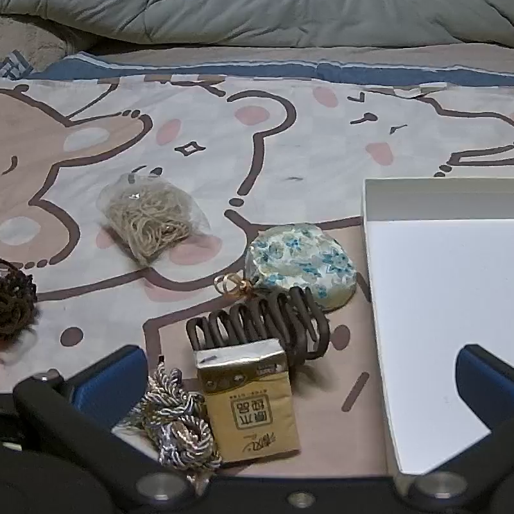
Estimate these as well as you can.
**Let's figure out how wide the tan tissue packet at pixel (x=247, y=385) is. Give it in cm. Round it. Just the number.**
5

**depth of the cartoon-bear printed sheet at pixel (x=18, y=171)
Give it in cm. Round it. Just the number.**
52

